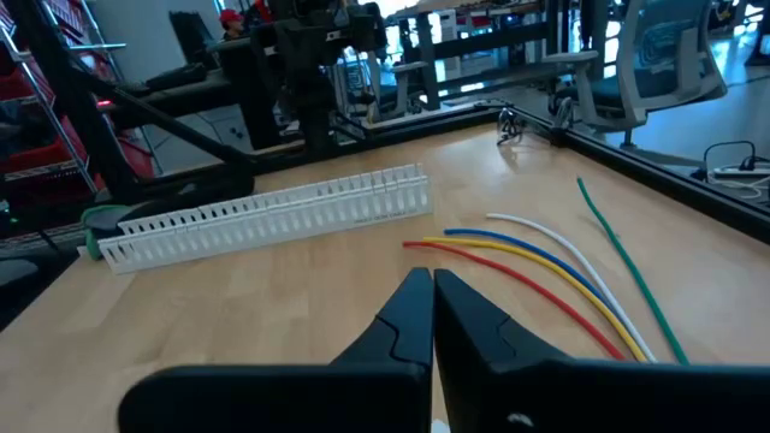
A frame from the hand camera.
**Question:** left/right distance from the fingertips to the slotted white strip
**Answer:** 163 millimeters to the left.

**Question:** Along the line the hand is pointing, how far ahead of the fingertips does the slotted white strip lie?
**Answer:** 333 millimeters.

